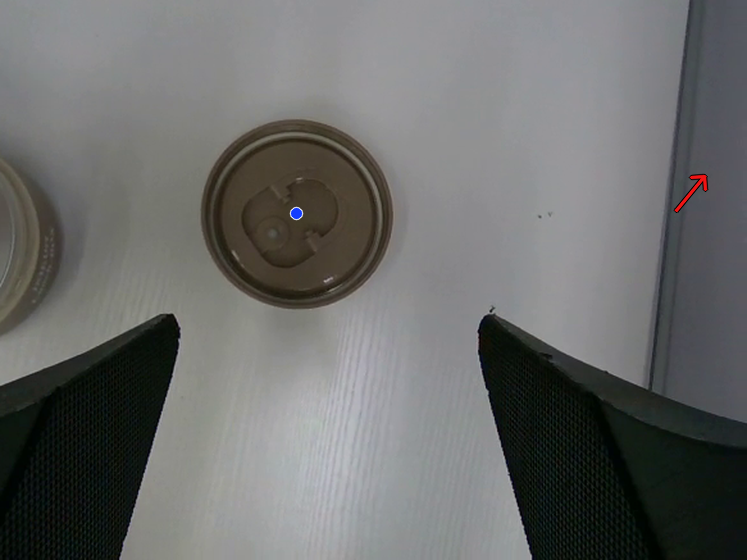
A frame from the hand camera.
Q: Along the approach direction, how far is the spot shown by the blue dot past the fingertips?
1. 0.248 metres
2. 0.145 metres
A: 2. 0.145 metres
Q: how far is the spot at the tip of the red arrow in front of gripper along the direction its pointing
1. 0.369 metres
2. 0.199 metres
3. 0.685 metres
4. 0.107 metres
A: 2. 0.199 metres
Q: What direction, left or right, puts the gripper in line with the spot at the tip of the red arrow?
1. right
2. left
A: 1. right
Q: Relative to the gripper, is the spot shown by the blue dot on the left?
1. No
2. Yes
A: 2. Yes
